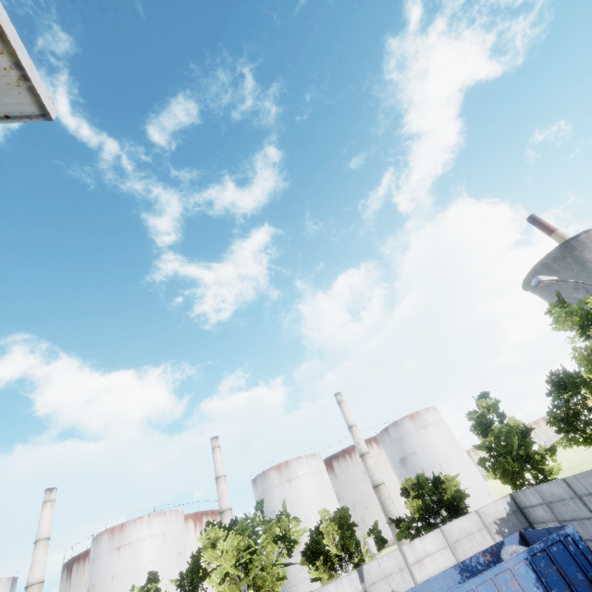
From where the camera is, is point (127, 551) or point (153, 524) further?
point (153, 524)

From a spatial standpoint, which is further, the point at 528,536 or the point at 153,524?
the point at 153,524

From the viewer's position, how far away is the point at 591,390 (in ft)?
57.1

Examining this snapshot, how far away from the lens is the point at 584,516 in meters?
16.0

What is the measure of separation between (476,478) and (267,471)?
33821mm

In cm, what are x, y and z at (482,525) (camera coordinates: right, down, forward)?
(1236, 1524, 1962)

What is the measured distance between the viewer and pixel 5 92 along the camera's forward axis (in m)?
1.77

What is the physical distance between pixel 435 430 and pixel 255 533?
41177 mm

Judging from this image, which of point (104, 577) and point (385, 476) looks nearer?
point (104, 577)

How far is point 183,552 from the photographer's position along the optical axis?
149 ft

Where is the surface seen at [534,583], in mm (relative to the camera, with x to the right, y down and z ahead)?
(10222, 12326, 12703)

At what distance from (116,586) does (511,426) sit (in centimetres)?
5155

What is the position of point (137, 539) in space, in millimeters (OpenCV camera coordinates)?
(-22576, 34687, 42125)

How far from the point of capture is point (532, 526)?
1956 cm

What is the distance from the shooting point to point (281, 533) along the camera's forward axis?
839 inches

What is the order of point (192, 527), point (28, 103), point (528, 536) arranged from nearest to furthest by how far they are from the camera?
point (28, 103) < point (528, 536) < point (192, 527)

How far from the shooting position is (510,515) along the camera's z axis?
65.6 feet

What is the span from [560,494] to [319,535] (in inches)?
616

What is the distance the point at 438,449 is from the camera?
49875mm

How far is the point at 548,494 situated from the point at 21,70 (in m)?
26.7

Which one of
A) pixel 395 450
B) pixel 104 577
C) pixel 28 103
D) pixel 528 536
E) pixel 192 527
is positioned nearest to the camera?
pixel 28 103

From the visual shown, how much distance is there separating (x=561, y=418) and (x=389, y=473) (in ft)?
240

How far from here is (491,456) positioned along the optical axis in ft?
78.3
